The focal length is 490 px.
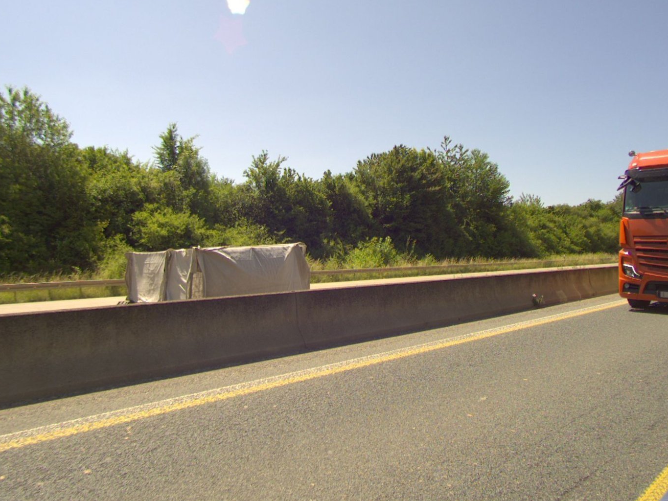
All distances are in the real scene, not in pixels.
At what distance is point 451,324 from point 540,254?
56.2m

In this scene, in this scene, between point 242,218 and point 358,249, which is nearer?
point 242,218

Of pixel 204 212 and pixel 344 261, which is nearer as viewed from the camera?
pixel 204 212

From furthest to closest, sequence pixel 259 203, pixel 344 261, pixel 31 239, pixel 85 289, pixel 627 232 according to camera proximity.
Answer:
pixel 344 261 → pixel 259 203 → pixel 31 239 → pixel 85 289 → pixel 627 232

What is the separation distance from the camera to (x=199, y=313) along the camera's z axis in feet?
20.2

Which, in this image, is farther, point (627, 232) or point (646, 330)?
point (627, 232)

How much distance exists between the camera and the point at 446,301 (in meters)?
10.0

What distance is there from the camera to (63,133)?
27.8m

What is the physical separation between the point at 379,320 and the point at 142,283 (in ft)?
42.2

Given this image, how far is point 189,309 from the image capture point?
605cm

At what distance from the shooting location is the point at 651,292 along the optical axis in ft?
38.1

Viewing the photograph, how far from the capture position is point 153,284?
17.4 m

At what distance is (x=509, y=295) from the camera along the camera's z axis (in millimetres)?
11873

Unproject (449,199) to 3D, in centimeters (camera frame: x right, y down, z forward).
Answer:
(1248, -540, 5390)

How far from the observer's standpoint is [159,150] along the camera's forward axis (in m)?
35.2

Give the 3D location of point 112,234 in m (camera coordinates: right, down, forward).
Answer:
(-12.99, -0.93, 27.68)

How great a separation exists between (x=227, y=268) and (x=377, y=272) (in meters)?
27.7

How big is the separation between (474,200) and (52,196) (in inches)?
1853

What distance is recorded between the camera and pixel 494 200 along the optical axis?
62380 mm

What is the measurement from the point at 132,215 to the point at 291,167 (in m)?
15.7

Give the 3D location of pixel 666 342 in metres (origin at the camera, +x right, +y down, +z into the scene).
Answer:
(5.12, 1.36, 7.91)

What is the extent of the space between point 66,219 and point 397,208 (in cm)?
3007

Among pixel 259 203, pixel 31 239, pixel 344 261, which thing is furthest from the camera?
pixel 344 261
